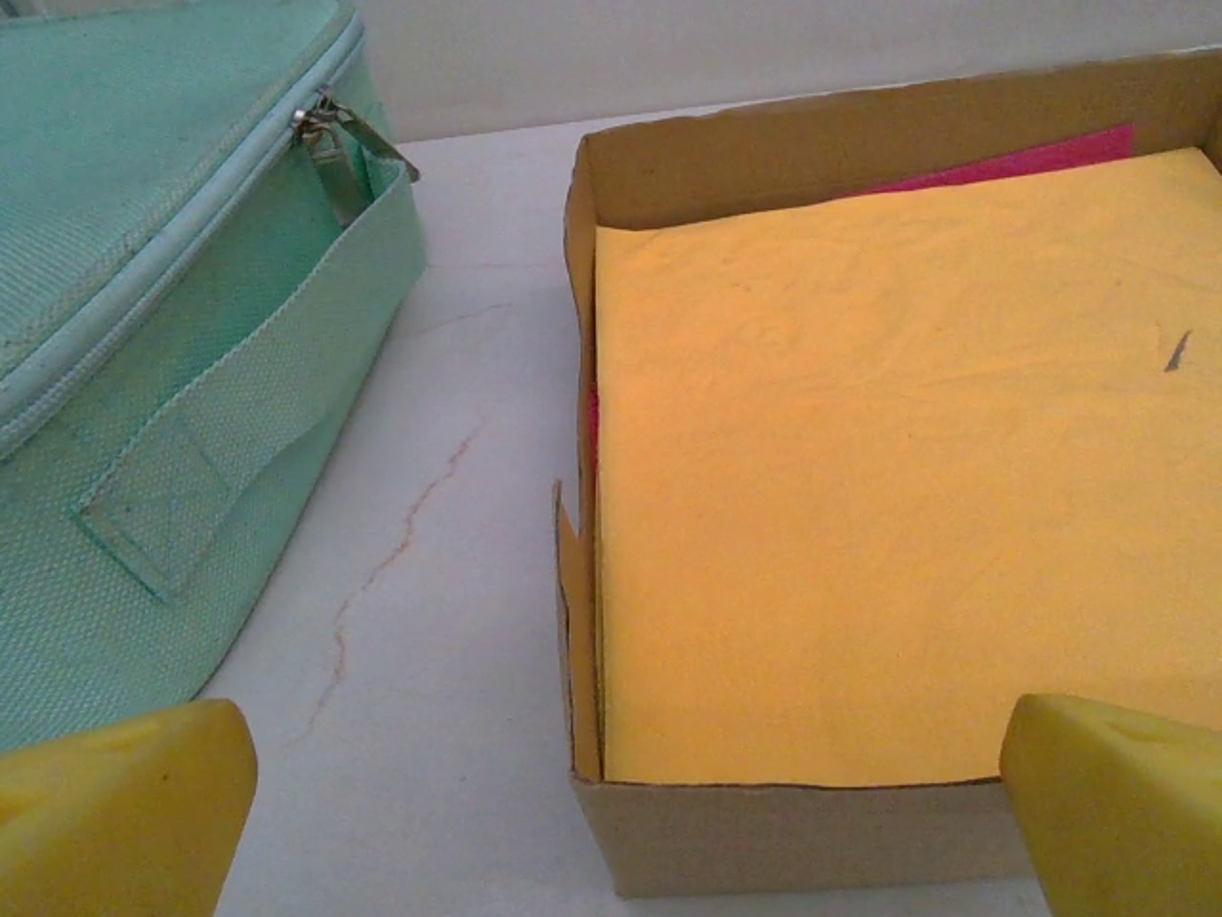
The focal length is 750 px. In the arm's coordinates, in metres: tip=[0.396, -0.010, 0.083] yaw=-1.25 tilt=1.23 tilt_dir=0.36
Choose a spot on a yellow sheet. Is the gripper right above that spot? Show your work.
Yellow sheet: at (909, 467)
Going straight down, the gripper lands at: (637, 791)
Error right in the image ≈ 0.065 m
Error up in the image ≈ 0.084 m
Image right, in the arm's axes = (cos(yaw), sin(yaw)) = (cos(-1.25), sin(-1.25)) = (0.315, -0.949)
Image up, in the arm's axes = (-sin(yaw), cos(yaw)) = (0.949, 0.315)
Move = error right · image right + error up · image up = 0.065 · (0.315, -0.949) + 0.084 · (0.949, 0.315) = (0.100, -0.035) m
New position = tip + move = (0.396, -0.010) + (0.100, -0.035) = (0.496, -0.045) m
Distance to move = √(0.100² + (-0.035)²) = 0.106 m
Lined up (within 0.02 m)? 0.106 ≥ 0.02, so no
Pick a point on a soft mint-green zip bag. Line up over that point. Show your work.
Soft mint-green zip bag: at (214, 249)
Going straight down, the gripper lands at: (637, 791)
Error right in the image ≈ -0.096 m
Error up in the image ≈ 0.119 m
Image right, in the arm's axes = (cos(yaw), sin(yaw)) = (cos(-1.25), sin(-1.25)) = (0.315, -0.949)
Image up, in the arm's axes = (-sin(yaw), cos(yaw)) = (0.949, 0.315)
Move = error right · image right + error up · image up = -0.096 · (0.315, -0.949) + 0.119 · (0.949, 0.315) = (0.083, 0.129) m
New position = tip + move = (0.396, -0.010) + (0.083, 0.129) = (0.479, 0.119) m
Distance to move = √(0.083² + 0.129²) = 0.153 m
Lined up before moving (within 0.02 m)? 0.153 ≥ 0.02, so no
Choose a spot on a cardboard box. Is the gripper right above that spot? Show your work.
Cardboard box: at (787, 153)
Going straight down, the gripper lands at: (637, 791)
Error right in the image ≈ 0.053 m
Error up in the image ≈ 0.204 m
Image right, in the arm's axes = (cos(yaw), sin(yaw)) = (cos(-1.25), sin(-1.25)) = (0.315, -0.949)
Image up, in the arm's axes = (-sin(yaw), cos(yaw)) = (0.949, 0.315)
Move = error right · image right + error up · image up = 0.053 · (0.315, -0.949) + 0.204 · (0.949, 0.315) = (0.210, 0.014) m
New position = tip + move = (0.396, -0.010) + (0.210, 0.014) = (0.606, 0.004) m
Distance to move = √(0.210² + 0.014²) = 0.210 m
Lined up (within 0.02 m)? 0.210 ≥ 0.02, so no
